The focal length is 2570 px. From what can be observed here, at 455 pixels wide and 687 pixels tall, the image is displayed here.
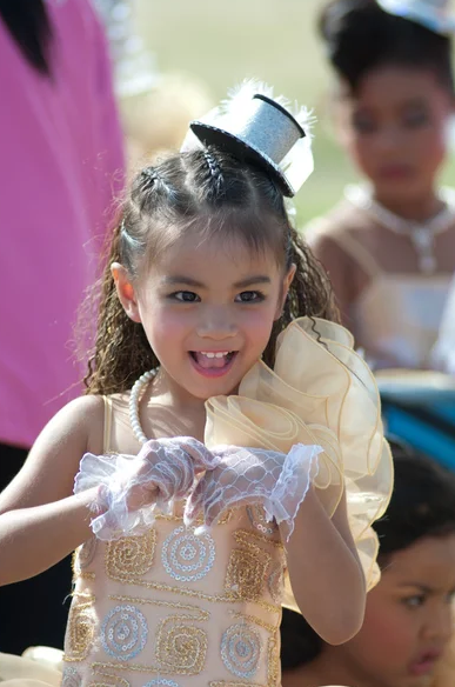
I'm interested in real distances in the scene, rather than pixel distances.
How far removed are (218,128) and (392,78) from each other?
5318mm

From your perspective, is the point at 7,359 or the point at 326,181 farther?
the point at 326,181

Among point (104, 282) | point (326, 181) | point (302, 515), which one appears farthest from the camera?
point (326, 181)

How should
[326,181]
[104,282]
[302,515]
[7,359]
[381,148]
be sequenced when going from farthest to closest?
[326,181] > [381,148] > [7,359] > [104,282] > [302,515]

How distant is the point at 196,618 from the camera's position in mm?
4253

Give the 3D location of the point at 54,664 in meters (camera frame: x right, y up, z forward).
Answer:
(-0.33, -0.61, 4.90)

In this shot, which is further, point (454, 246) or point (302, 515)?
point (454, 246)

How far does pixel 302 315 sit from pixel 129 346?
35cm

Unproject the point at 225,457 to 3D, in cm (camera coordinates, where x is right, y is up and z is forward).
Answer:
(0, -18, 409)

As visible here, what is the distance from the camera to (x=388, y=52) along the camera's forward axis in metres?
9.67

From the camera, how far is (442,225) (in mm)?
9774

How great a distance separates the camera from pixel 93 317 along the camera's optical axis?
5312mm

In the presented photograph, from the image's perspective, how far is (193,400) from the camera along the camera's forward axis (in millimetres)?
4543

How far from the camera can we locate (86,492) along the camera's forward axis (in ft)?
13.4

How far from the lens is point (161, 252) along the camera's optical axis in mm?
4277

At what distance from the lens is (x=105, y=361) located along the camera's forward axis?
4.80 meters

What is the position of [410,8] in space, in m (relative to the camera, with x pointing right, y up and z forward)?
(0.71, 1.29, 9.93)

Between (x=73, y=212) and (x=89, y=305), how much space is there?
3.17ft

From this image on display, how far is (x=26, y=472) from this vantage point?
439 cm

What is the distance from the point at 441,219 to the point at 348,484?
5.31 meters

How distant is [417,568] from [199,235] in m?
1.90

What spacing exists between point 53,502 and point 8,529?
93 mm

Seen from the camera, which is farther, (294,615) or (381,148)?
(381,148)
